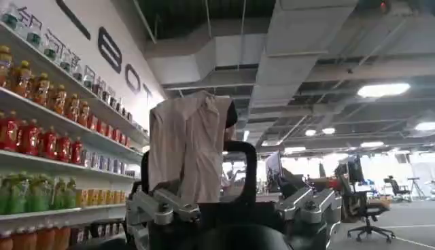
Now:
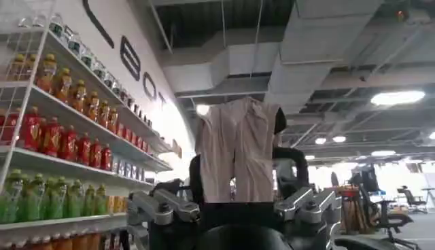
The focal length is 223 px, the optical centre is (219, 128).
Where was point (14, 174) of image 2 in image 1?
out of view
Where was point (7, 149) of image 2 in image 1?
out of view
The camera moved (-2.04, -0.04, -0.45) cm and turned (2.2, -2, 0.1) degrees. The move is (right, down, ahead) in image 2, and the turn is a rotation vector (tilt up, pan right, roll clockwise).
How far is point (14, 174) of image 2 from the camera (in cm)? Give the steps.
In image 1: out of view, so can't triangulate
Estimated depth ~ 81.6 cm
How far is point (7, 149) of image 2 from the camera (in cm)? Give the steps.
In image 1: out of view, so can't triangulate
Estimated depth ~ 74.6 cm
